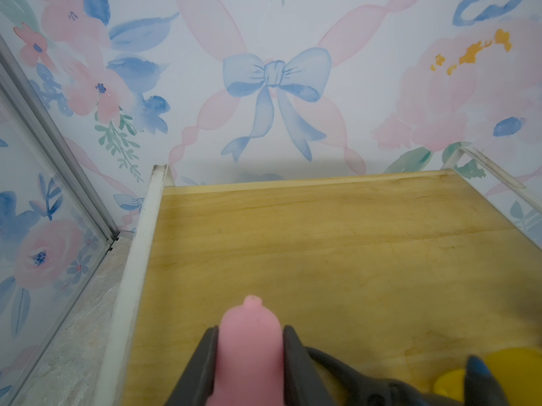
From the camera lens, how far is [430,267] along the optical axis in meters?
0.17

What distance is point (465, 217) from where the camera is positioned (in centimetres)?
20.8

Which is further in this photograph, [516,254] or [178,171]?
[178,171]

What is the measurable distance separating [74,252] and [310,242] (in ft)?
1.89

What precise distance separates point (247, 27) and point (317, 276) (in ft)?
0.93

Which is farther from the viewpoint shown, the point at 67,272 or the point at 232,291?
the point at 67,272

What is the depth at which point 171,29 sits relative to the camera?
28.4 cm

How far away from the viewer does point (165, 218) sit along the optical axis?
0.18 meters

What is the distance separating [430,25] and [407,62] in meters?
0.04

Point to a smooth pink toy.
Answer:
[247,351]

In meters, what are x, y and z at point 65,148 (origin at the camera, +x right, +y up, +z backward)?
(-0.396, 0.099, -0.401)

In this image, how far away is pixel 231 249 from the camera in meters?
0.16

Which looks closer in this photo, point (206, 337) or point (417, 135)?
point (206, 337)

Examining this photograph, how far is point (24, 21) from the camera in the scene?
0.28 meters

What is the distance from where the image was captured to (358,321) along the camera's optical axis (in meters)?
0.14

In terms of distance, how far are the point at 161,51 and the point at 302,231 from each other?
300 millimetres

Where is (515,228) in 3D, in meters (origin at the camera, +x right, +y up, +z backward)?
(0.197, -0.019, -0.205)

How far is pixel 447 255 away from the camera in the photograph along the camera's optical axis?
0.18 metres
